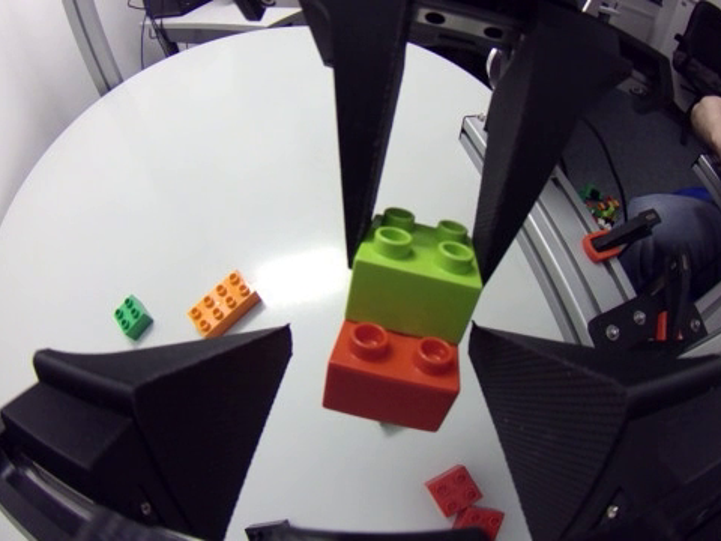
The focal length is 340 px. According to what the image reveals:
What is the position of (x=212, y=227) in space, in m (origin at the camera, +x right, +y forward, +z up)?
(-0.163, 0.348, 0.044)

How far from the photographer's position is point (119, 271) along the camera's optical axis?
325mm

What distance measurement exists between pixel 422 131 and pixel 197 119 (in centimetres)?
34.4

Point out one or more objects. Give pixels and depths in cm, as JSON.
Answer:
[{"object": "green brick", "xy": [416, 271], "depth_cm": 7.8}, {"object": "attached red brick", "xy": [392, 374], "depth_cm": 7.5}]

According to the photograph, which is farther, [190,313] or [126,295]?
[126,295]

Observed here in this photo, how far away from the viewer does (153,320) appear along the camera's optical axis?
0.297m

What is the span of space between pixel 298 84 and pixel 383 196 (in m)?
0.276

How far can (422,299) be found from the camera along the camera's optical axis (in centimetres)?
8.1

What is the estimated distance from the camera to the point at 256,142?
41.3 cm

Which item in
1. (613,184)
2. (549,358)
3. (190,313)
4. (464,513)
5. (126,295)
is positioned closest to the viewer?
(549,358)

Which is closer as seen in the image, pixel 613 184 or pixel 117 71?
pixel 117 71

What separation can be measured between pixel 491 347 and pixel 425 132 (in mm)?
373

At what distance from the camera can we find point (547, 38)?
0.062 metres

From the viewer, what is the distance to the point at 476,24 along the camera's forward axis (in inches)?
3.26

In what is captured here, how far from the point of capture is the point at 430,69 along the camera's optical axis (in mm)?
491

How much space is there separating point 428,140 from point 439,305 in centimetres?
36.9

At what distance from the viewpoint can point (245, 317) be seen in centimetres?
29.7

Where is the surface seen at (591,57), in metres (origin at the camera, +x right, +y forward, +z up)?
(0.060, 0.061, 0.054)
